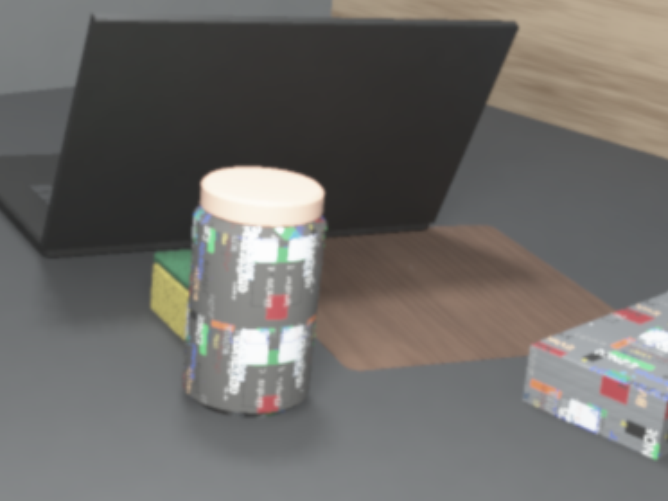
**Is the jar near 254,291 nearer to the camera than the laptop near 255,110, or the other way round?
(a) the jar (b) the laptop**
a

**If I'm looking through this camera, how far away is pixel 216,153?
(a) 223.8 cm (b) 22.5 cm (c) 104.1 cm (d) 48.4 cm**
c

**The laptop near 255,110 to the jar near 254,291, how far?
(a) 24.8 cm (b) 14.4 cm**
a

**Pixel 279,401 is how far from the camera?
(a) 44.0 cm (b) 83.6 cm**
b

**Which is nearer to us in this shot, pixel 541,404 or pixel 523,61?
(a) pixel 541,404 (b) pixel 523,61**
a

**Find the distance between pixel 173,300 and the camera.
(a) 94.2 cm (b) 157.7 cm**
a

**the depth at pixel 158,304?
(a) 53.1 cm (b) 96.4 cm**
b

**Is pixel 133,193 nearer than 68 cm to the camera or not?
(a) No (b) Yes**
a

